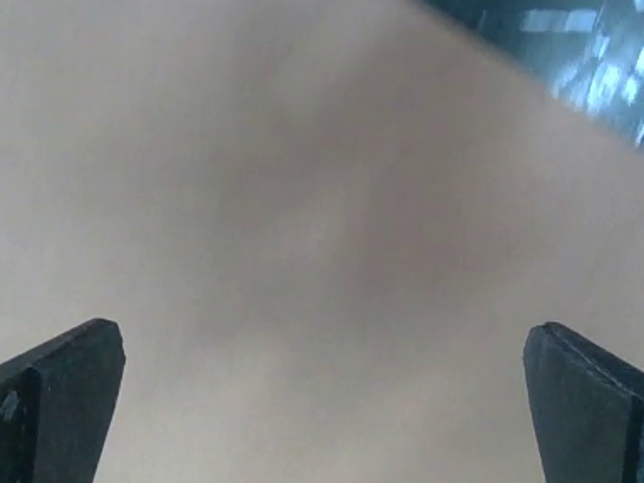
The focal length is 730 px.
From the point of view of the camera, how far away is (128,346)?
21.9cm

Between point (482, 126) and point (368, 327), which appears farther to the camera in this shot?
point (368, 327)

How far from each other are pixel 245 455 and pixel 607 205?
0.133 m

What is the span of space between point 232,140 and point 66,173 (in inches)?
1.85

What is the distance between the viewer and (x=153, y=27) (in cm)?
18.4

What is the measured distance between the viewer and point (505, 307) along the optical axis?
204 millimetres

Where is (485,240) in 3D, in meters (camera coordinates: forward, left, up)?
(0.197, -0.045, 0.000)

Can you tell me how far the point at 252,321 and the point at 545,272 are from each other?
8.4 centimetres

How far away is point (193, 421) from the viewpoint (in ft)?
0.744

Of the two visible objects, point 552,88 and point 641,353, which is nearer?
point 552,88

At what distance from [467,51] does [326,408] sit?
4.41 inches

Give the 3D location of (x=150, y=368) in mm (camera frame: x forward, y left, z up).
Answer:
(221, 51, -38)

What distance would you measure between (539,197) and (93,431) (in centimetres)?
12.4

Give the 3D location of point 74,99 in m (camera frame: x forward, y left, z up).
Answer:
(0.192, 0.064, 0.037)

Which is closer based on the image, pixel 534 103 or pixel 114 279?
pixel 534 103

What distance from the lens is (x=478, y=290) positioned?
203 millimetres

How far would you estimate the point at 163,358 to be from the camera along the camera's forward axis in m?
0.219

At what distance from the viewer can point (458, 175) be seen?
19.1 centimetres

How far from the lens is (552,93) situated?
18.1cm

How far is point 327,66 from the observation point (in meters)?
0.184

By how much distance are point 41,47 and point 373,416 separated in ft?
0.454
